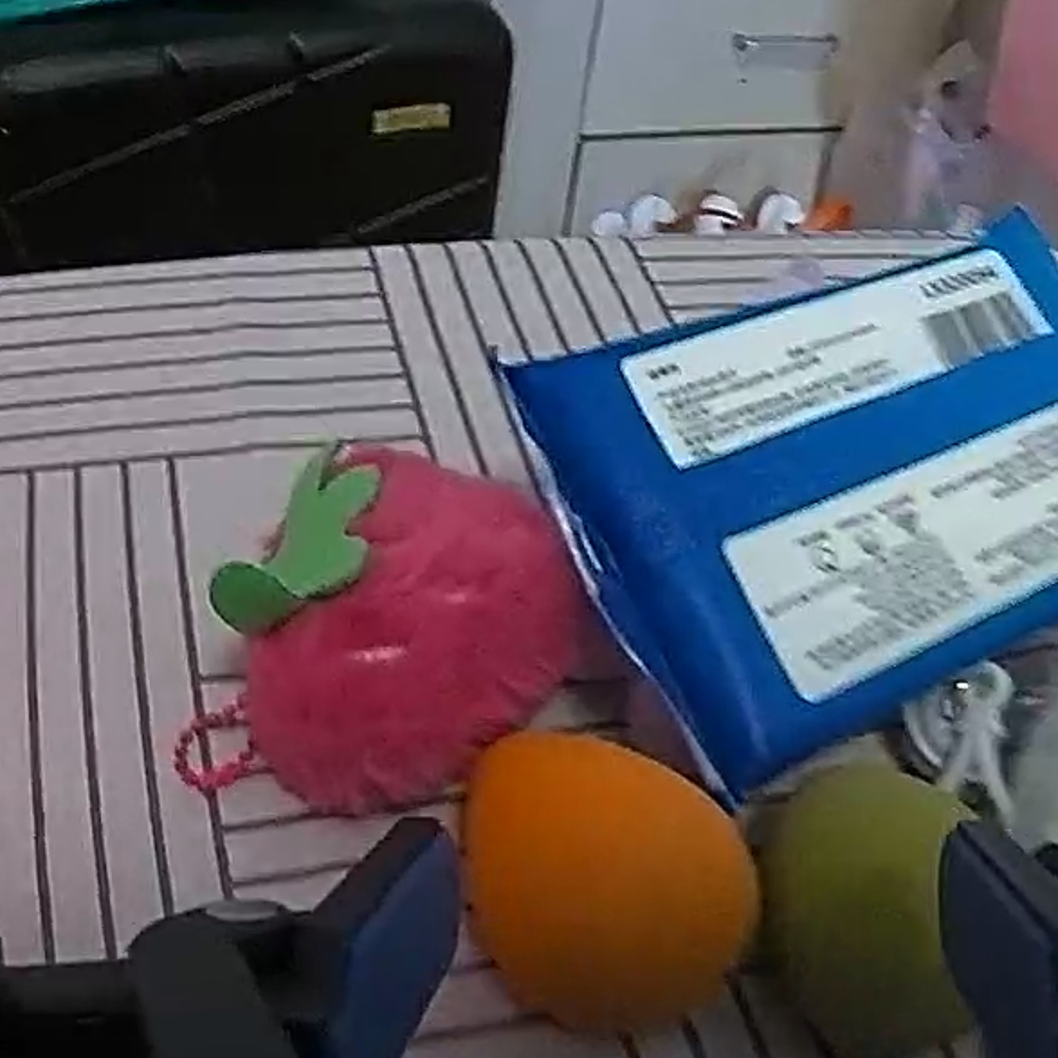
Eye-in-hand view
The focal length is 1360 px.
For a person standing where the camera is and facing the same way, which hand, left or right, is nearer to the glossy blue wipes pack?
right
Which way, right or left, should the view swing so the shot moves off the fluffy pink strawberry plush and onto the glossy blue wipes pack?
right
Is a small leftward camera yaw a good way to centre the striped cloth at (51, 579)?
yes
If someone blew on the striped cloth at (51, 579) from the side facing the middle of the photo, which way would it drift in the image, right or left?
left
